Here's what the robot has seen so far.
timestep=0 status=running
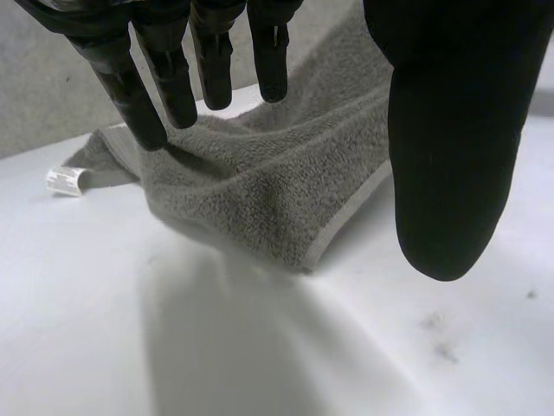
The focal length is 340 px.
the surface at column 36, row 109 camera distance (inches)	23.3
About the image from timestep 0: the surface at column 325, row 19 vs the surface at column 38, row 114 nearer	surface at column 38, row 114
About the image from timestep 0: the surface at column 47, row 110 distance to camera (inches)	23.6
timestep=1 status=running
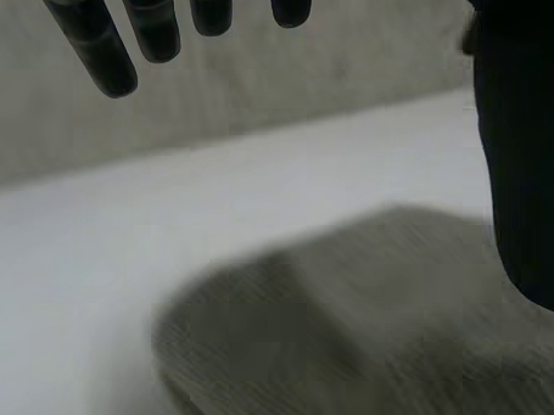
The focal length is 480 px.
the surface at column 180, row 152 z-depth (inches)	26.4
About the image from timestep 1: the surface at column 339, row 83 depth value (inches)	28.6
